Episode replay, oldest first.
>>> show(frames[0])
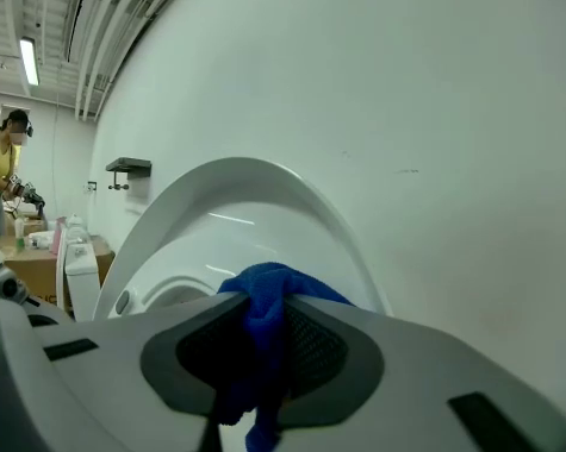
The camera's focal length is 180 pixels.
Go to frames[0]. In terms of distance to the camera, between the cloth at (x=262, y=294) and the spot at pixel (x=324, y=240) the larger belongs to the spot at pixel (x=324, y=240).
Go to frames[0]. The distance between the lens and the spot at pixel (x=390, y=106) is 6.5 in.
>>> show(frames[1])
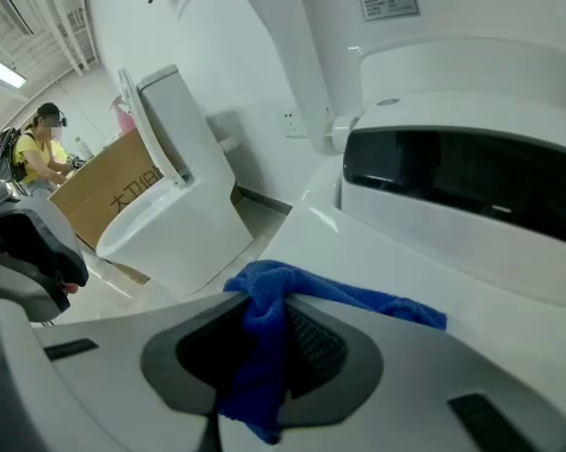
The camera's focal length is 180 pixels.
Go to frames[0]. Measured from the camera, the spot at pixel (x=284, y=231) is 6.9 in away.
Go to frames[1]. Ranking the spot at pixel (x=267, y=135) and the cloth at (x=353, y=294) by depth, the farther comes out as the spot at pixel (x=267, y=135).
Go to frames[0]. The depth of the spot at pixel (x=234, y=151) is 11.1 in.
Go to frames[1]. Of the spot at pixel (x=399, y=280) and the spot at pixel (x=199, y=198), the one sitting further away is the spot at pixel (x=199, y=198).
